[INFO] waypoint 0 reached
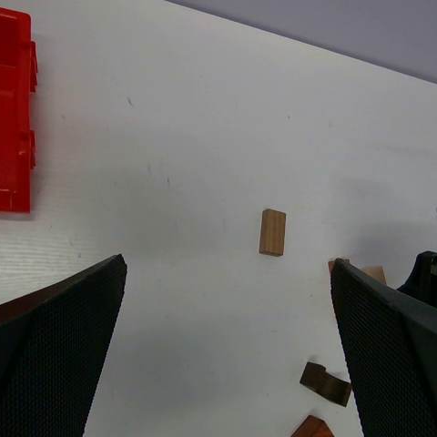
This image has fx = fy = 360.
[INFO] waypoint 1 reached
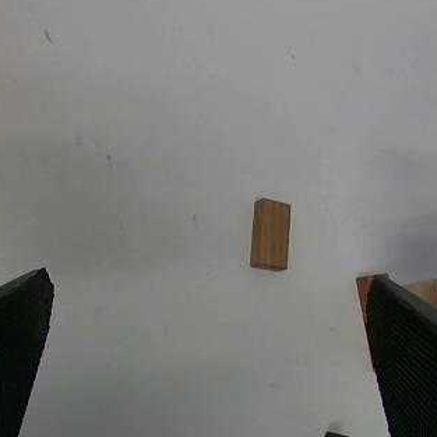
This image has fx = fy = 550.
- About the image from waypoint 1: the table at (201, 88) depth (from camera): 49.4 cm
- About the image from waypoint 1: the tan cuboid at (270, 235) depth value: 47.8 cm
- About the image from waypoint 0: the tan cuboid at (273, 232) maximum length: 6.1 cm
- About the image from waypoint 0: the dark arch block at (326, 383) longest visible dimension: 6.9 cm
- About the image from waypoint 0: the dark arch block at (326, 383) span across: 3.1 cm
